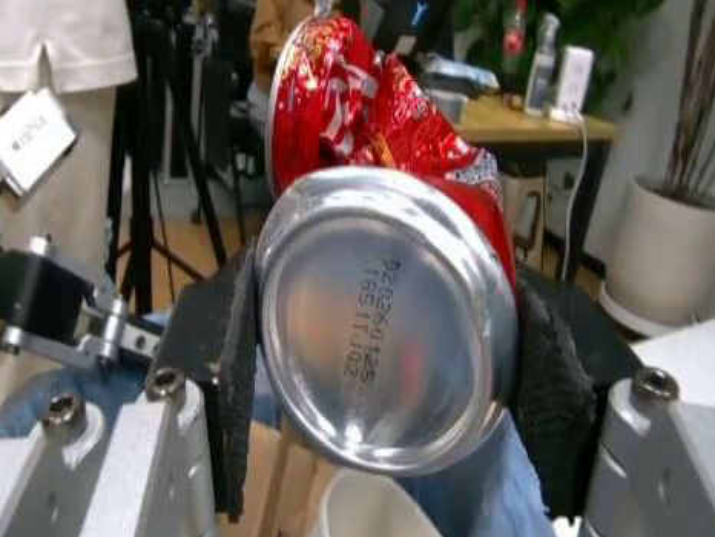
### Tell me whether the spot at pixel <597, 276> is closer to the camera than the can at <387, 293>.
No.

